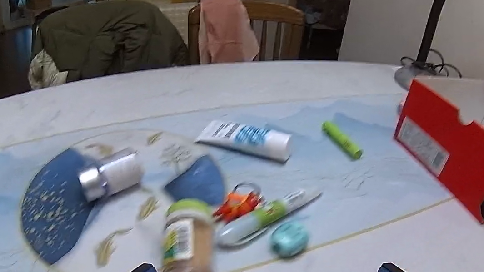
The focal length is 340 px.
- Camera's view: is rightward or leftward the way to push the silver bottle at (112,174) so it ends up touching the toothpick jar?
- rightward
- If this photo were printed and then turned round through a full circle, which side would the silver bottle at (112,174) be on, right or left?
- left
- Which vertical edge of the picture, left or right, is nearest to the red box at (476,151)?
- right
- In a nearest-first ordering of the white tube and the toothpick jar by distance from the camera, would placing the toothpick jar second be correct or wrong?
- wrong
